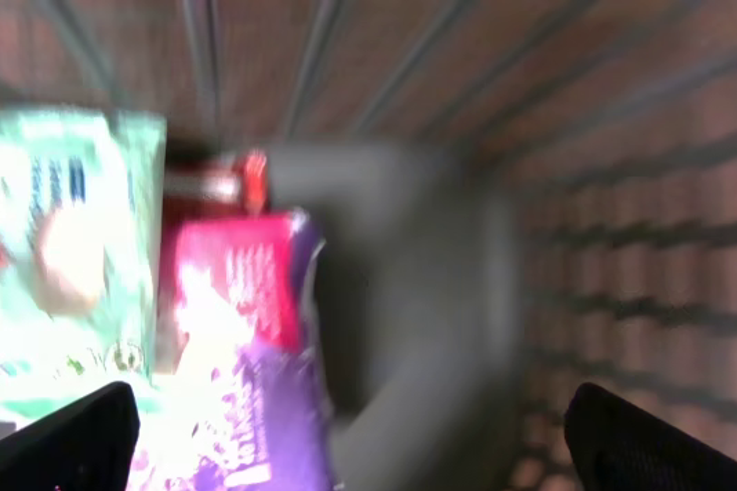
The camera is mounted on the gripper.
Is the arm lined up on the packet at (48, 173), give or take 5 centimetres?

Nope

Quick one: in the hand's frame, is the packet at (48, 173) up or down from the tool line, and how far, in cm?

Up by 2.4 centimetres

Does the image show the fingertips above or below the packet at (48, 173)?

Below

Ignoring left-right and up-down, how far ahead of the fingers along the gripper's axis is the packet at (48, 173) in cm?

9.2 centimetres

